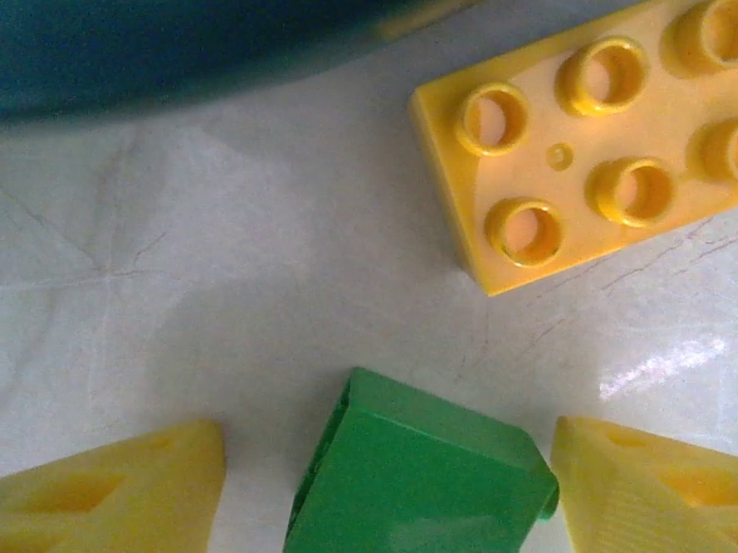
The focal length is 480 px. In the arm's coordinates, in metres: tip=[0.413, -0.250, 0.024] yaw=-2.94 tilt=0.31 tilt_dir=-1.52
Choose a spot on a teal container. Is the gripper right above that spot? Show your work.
Teal container: pixel (95, 38)
Spot straight below the gripper: (387, 443)
Gap right in the image ≈ -0.047 m
Gap up in the image ≈ 0.074 m
Image right, in the arm's axes = (cos(yaw), sin(yaw)) = (cos(-2.94), sin(-2.94)) = (-0.980, -0.200)
Image up, in the arm's axes = (-sin(yaw), cos(yaw)) = (0.200, -0.980)
Move = gap right * image right + gap up * image up = -0.047 * (-0.980, -0.200) + 0.074 * (0.200, -0.980) = (0.061, -0.063) m
Target = tip + move = (0.413, -0.250) + (0.061, -0.063) = (0.474, -0.313) m
Length of the move = sqrt(0.061^2 + (-0.063)^2) = 0.088 m
Lined up (within 0.02 m)? 0.088 >= 0.02, so no
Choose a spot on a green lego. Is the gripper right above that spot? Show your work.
Green lego: pixel (412, 473)
Spot straight below the gripper: (387, 443)
Gap right in the image ≈ 0.003 m
Gap up in the image ≈ 0.001 m
Image right, in the arm's axes = (cos(yaw), sin(yaw)) = (cos(-2.94), sin(-2.94)) = (-0.980, -0.200)
Image up, in the arm's axes = (-sin(yaw), cos(yaw)) = (0.200, -0.980)
Move = gap right * image right + gap up * image up = 0.003 * (-0.980, -0.200) + 0.001 * (0.200, -0.980) = (-0.003, -0.002) m
Target = tip + move = (0.413, -0.250) + (-0.003, -0.002) = (0.410, -0.252) m
Length of the move = sqrt((-0.003)^2 + (-0.002)^2) = 0.004 m
Lined up (within 0.02 m)? 0.004 < 0.02, so yes
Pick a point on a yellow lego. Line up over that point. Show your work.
Yellow lego: pixel (605, 135)
Spot straight below the gripper: (387, 443)
Gap right in the image ≈ 0.030 m
Gap up in the image ≈ 0.056 m
Image right, in the arm's axes = (cos(yaw), sin(yaw)) = (cos(-2.94), sin(-2.94)) = (-0.980, -0.200)
Image up, in the arm's axes = (-sin(yaw), cos(yaw)) = (0.200, -0.980)
Move = gap right * image right + gap up * image up = 0.030 * (-0.980, -0.200) + 0.056 * (0.200, -0.980) = (-0.018, -0.061) m
Target = tip + move = (0.413, -0.250) + (-0.018, -0.061) = (0.395, -0.311) m
Length of the move = sqrt((-0.018)^2 + (-0.061)^2) = 0.064 m
Already lined up (within 0.02 m)? 0.064 >= 0.02, so no
